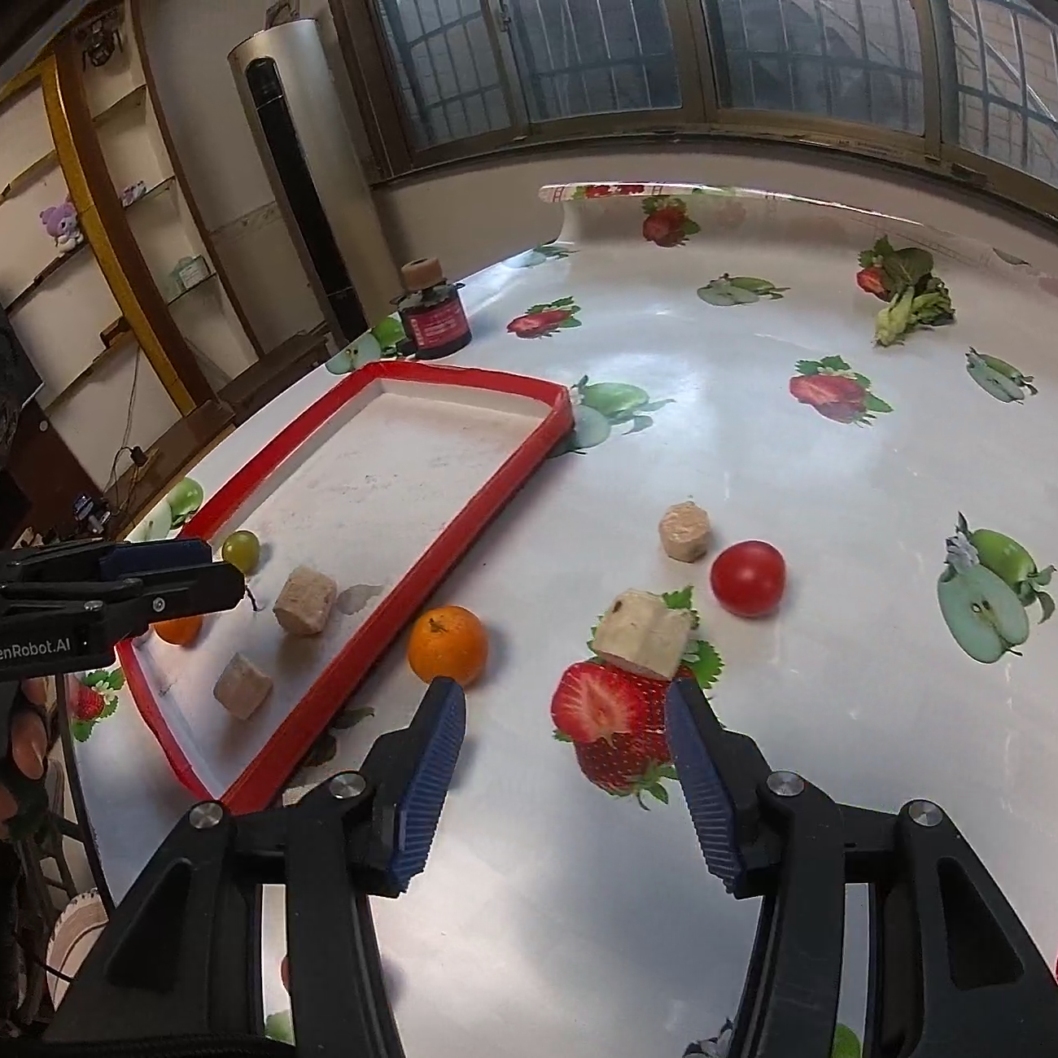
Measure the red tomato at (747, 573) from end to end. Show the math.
Actual size ≈ 3.3 cm
Opposite edges: (747, 540), (747, 618)
Size in the image = 618 - 540 = 78 px
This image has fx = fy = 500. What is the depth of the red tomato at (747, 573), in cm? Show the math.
Distance = focal length * actual size / size in the image = 500 * 3.3 / 78 = 21.2 cm
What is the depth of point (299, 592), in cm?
23.0
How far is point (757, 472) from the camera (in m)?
0.262
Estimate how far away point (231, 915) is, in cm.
4.7
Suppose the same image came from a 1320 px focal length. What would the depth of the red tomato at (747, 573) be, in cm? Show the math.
Distance = focal length * actual size / size in the image = 1320 * 3.3 / 78 = 55.8 cm
